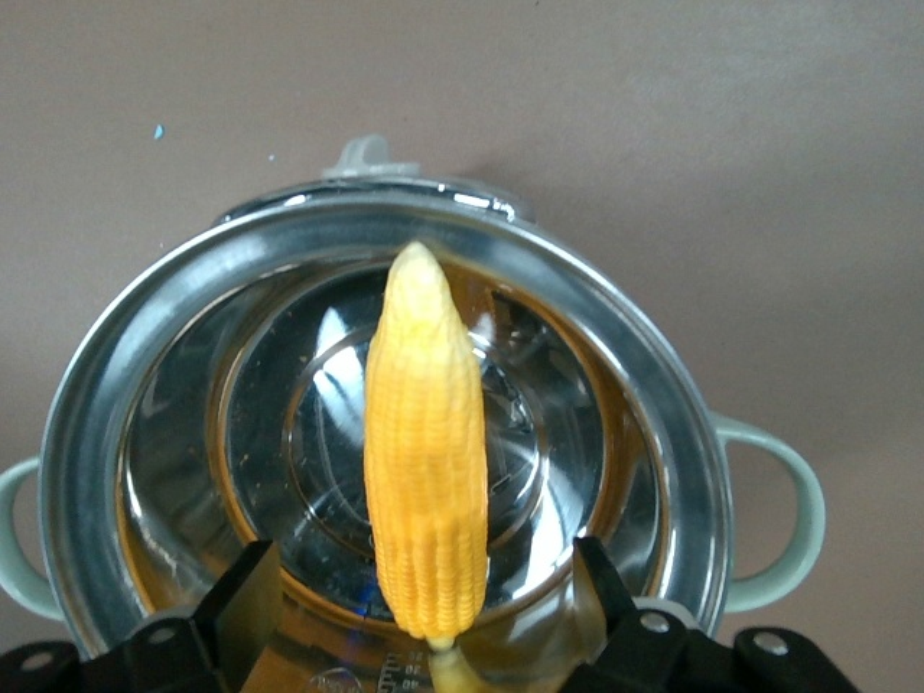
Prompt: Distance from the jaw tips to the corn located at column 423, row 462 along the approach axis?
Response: 1.6 centimetres.

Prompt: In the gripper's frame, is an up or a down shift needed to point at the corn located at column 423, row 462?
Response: Up.

